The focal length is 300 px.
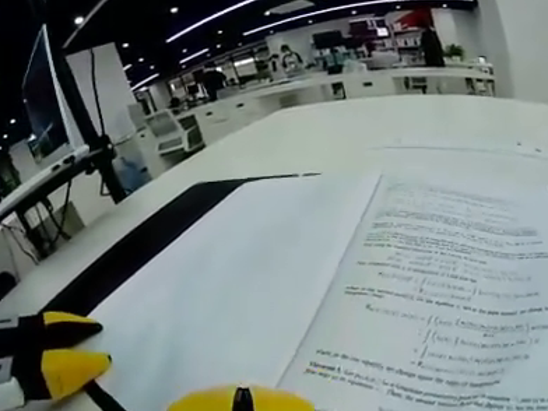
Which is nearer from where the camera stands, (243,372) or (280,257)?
(243,372)

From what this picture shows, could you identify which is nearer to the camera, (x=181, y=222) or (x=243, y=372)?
(x=243, y=372)

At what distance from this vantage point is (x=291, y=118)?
82.8 centimetres

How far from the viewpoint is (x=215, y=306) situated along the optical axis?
0.578 ft

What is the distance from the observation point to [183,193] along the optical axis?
0.441 meters

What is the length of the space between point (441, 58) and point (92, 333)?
15.314 feet

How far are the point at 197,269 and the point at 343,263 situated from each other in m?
0.116

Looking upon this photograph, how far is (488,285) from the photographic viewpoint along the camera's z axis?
0.126 m

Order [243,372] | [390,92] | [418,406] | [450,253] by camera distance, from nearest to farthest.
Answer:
[418,406] → [243,372] → [450,253] → [390,92]

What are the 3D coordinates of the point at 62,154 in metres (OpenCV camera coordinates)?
(-0.355, -0.107, 0.410)

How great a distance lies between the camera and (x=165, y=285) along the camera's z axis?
0.217m

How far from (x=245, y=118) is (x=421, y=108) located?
6.901 feet

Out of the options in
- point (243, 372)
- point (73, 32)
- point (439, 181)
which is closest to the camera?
point (243, 372)

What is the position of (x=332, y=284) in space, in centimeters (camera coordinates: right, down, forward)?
(3.4, 4.4, 16.4)

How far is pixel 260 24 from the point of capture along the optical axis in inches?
217.70

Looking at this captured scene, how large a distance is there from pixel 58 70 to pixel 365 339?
53.4 centimetres

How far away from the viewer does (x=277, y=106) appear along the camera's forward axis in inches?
110.48

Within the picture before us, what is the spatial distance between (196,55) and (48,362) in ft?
20.966

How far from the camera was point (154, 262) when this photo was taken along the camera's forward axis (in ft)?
0.862

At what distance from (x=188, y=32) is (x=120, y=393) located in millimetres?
6403

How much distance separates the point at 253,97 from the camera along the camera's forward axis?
2.519 m

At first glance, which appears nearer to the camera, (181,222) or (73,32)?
(181,222)

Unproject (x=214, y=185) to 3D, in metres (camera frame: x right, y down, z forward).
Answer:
(-0.086, -0.031, 0.430)
